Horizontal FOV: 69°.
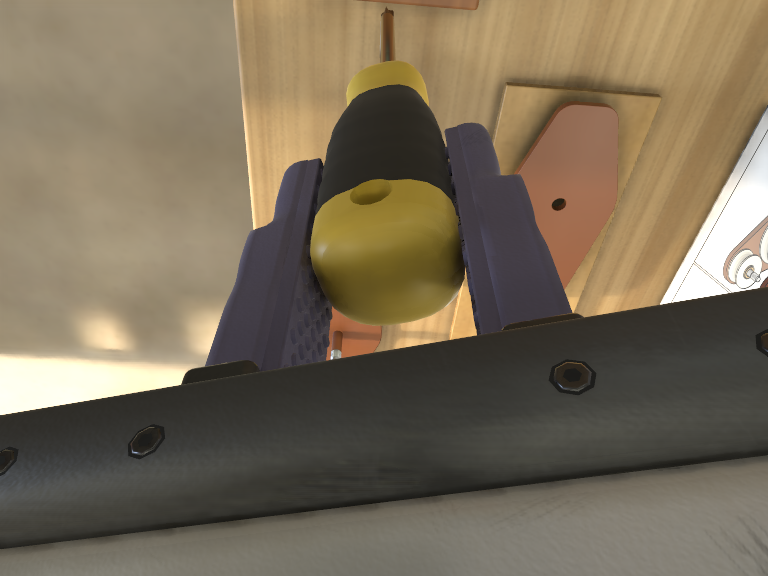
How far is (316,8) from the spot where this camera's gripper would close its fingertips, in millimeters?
185

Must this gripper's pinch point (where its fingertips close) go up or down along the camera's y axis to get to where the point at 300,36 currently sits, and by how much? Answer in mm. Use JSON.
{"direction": "up", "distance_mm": 105}

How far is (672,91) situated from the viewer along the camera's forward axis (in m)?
0.318

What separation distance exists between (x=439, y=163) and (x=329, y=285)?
1.47 inches

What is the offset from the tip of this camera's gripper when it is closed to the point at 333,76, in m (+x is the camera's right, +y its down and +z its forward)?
(-0.030, -0.089, 0.163)

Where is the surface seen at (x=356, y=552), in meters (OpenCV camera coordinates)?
(-0.002, 0.024, 0.050)

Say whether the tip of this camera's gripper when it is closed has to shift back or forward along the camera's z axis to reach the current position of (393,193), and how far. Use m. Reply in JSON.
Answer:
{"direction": "back", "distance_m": 0.041}

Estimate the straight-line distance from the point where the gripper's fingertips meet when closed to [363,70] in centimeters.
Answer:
4.7

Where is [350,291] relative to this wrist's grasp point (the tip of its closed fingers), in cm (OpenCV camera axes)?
(-0.8, 3.1, -3.7)

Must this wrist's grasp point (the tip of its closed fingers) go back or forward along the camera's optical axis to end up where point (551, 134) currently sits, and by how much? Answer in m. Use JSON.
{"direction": "forward", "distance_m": 0.163}

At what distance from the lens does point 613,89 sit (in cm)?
31.7

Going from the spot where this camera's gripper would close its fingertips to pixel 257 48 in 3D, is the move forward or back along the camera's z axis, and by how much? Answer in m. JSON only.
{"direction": "forward", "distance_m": 0.153}

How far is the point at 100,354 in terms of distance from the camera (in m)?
1.665

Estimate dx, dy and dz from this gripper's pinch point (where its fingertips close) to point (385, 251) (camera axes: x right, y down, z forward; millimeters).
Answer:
(-1, 23, -44)

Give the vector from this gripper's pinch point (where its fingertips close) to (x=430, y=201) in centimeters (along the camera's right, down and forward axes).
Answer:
(0.7, 1.3, -4.1)

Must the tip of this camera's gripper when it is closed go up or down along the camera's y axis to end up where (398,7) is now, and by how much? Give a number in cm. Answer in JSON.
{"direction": "up", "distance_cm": 11.6}

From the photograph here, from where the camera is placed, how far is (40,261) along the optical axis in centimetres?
143.5

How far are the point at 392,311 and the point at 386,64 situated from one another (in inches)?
3.74

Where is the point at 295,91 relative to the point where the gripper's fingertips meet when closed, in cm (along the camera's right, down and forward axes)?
(-5.2, -8.2, 16.8)

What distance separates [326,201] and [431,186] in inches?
0.87
